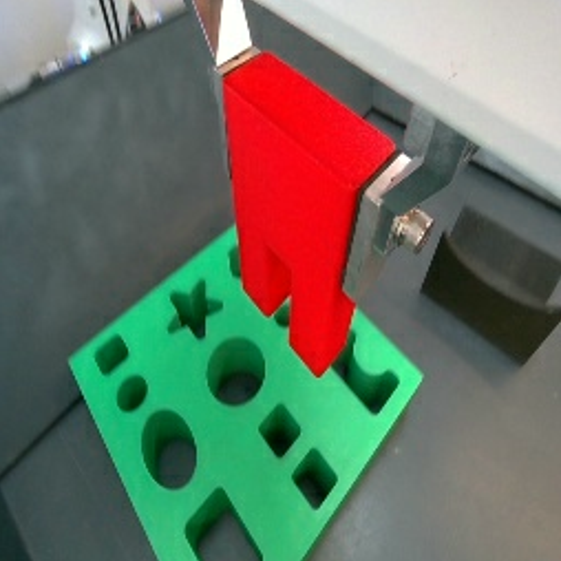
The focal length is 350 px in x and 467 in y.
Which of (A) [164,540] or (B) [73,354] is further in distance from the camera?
(B) [73,354]

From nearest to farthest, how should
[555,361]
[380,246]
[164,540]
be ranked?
[380,246] → [164,540] → [555,361]

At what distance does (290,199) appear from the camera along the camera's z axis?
0.127 meters

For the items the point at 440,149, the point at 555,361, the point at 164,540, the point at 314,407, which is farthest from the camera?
the point at 555,361

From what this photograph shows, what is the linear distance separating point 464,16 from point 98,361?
0.340 meters

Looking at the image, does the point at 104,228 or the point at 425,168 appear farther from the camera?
the point at 104,228

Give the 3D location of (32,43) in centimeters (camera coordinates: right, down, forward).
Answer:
(-54.0, -38.8, 73.7)

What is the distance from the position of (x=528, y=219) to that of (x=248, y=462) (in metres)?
0.459

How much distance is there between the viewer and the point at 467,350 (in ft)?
1.243

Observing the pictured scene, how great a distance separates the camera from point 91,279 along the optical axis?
0.350 meters

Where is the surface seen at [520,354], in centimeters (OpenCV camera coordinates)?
(25.3, 5.9, 36.6)

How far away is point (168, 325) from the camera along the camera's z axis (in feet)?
1.091

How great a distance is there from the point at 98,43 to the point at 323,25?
571 mm

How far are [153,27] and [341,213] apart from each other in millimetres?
388

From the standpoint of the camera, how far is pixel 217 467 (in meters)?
0.267

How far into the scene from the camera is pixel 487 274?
422 millimetres

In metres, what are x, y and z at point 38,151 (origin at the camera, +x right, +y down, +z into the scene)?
(-0.231, -0.093, 0.324)

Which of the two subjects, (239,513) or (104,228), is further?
(104,228)

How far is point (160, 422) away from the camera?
0.300m

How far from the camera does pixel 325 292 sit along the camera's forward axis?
13.8 cm

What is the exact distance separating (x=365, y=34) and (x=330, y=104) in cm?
4.9

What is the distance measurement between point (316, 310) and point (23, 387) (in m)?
0.309

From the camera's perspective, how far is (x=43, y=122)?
0.326 metres
